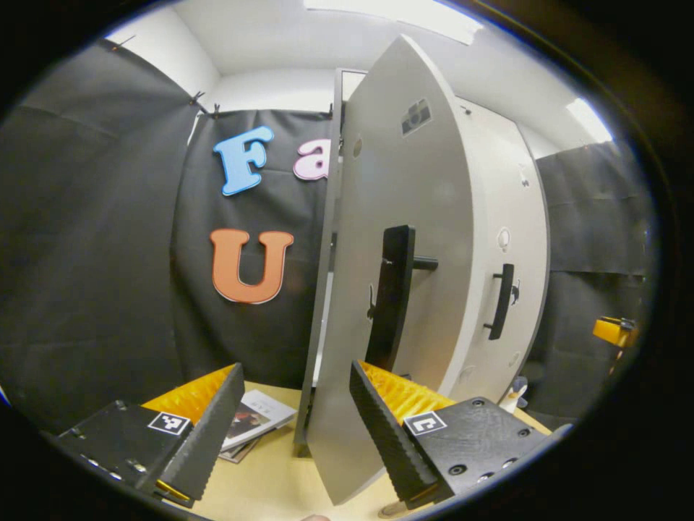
1. Tell me how far into the scene the surface at [213, 159] sits, measured from the camera.
812 millimeters
2. Quick one: depth of the surface at [265, 361]?
900 millimeters
3. Quick one: depth of the surface at [276, 243]?
899 millimeters
4. Compared with the surface at [168, 205], is the surface at [158, 417] closer to the camera?
yes
